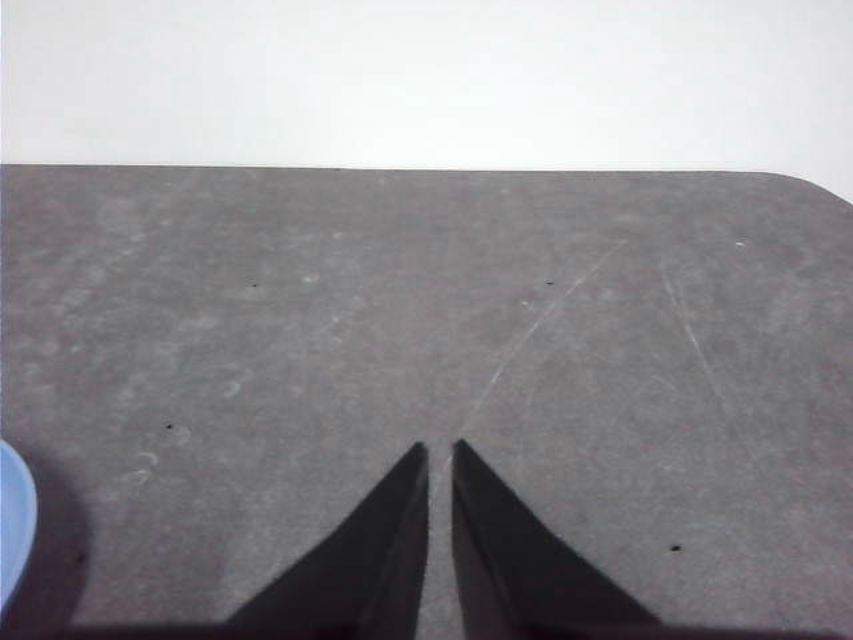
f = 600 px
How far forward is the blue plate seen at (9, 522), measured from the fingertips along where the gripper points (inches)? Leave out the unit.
4

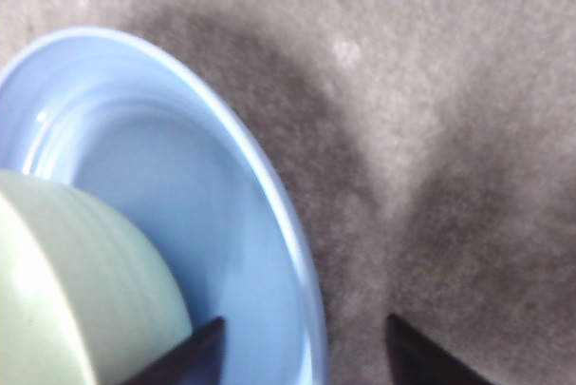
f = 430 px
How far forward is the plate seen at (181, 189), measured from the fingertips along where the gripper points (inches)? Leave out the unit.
2

